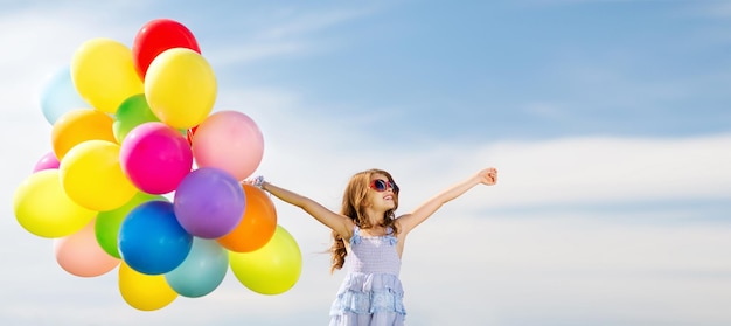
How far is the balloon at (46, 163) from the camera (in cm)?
678.1
